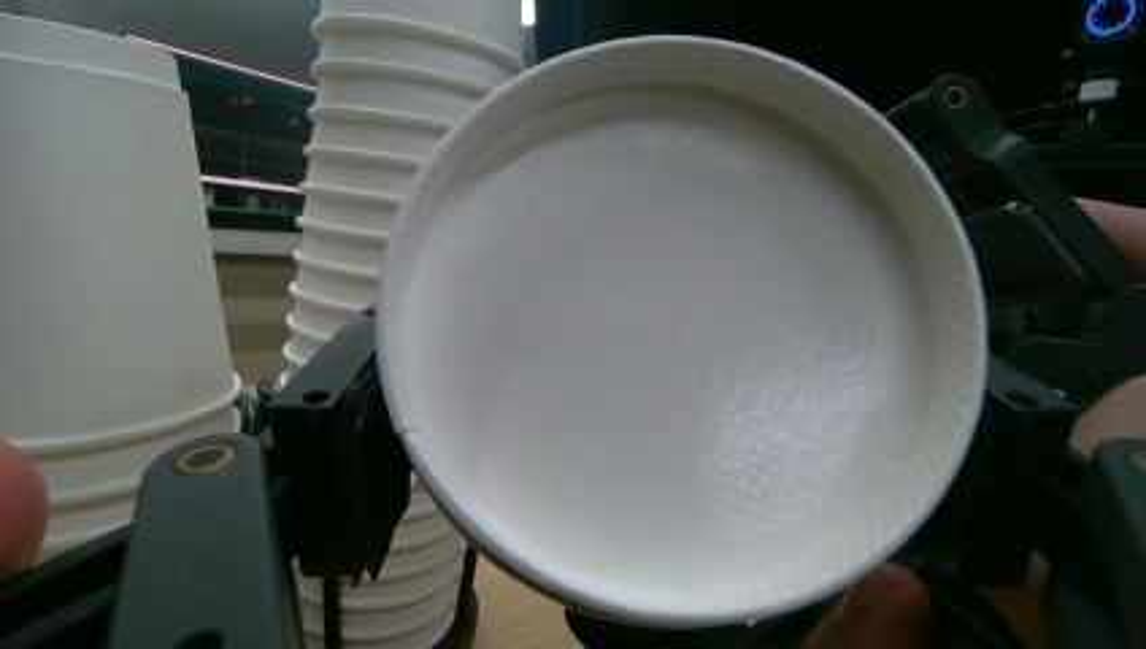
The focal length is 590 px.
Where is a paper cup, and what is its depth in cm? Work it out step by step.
Position in the image: (682, 331)
Edges: (379, 331), (985, 331)
Size in the image = 985 - 379 = 606 px
Actual size: about 8.0 cm
Depth = focal length * actual size / size in the image = 590 * 8.0 / 606 = 7.8 cm
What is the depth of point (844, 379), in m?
0.084
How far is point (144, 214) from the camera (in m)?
0.169
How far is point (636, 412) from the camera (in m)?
0.082
